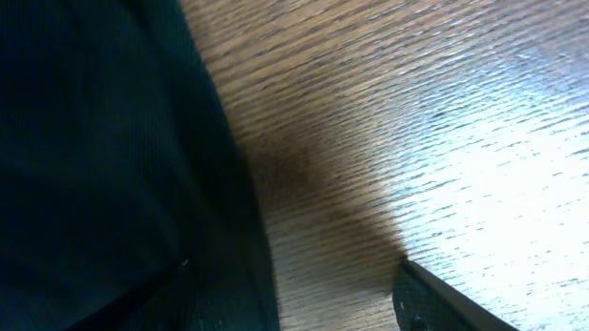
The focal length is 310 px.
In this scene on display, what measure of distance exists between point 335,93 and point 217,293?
73 mm

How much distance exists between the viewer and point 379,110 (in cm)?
8.2

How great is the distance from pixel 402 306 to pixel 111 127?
97 millimetres

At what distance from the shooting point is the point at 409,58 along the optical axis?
0.08m

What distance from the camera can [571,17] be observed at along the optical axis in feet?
0.24

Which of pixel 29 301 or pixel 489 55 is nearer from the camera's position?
pixel 489 55

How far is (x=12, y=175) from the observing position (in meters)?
0.09

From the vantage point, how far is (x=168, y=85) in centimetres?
8.0

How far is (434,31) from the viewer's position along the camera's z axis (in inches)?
2.97

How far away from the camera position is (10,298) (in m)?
0.11

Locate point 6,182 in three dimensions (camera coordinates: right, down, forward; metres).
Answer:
(-0.086, 0.005, 0.091)

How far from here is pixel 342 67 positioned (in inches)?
3.12

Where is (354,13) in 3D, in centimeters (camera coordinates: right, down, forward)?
(1.5, -3.7, 7.5)

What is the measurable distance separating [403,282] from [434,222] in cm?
2.0

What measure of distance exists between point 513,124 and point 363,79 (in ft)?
0.14

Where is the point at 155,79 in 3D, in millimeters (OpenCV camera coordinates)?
(-36, -22, 80)

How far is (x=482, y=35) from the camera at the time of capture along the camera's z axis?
0.247ft

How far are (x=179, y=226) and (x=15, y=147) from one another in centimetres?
5.1

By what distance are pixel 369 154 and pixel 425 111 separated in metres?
0.02

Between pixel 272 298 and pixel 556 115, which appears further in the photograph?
pixel 272 298

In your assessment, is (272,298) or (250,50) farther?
(272,298)
